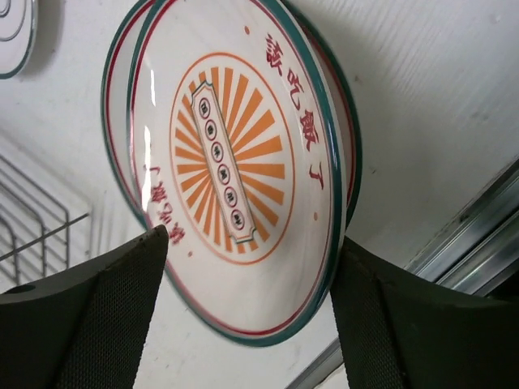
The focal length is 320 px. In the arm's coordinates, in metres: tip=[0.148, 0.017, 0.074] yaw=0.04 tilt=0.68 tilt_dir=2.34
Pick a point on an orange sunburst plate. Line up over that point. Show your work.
Orange sunburst plate: pixel (231, 162)
Going straight down, the gripper lands at: (274, 211)
Gap right in the image ≈ -0.036 m
Gap up in the image ≈ 0.019 m
Image right, in the arm's axes = (cos(yaw), sin(yaw)) = (cos(0.04), sin(0.04)) = (0.999, 0.040)
Image up, in the arm's axes = (-sin(yaw), cos(yaw)) = (-0.040, 0.999)
Move = gap right * image right + gap up * image up = -0.036 * (0.999, 0.040) + 0.019 * (-0.040, 0.999) = (-0.037, 0.018) m
Goal = tip + move = (0.148, 0.017) + (-0.037, 0.018) = (0.111, 0.035) m
Length of the move = sqrt((-0.037)^2 + 0.018^2) = 0.041 m
Lined up before moving (within 0.02 m)? 0.041 >= 0.02, so no
